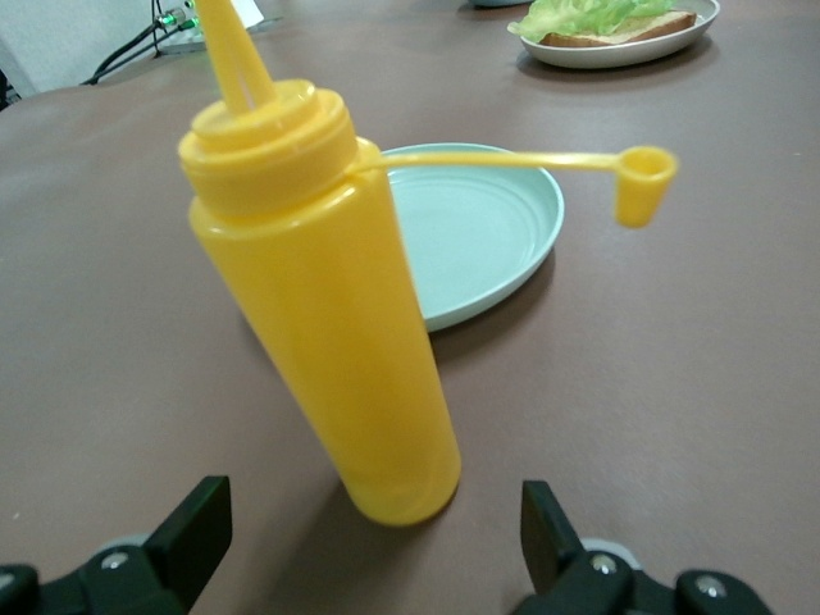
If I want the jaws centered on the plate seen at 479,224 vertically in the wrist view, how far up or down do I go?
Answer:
up 9.5 centimeters
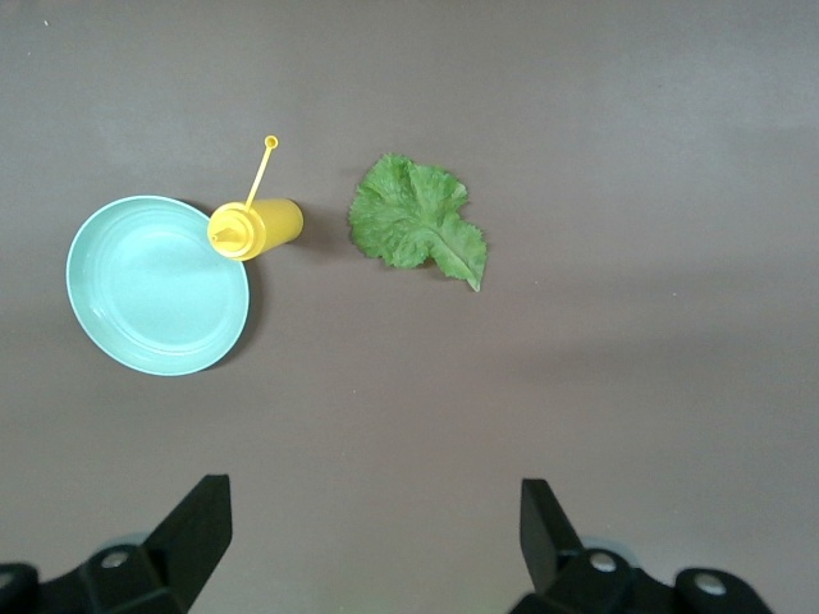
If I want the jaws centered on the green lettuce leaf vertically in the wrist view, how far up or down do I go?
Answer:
up 11.1 centimeters
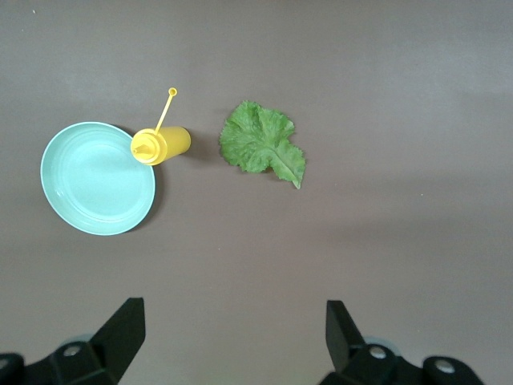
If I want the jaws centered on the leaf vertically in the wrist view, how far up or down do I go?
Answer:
up 10.7 centimeters
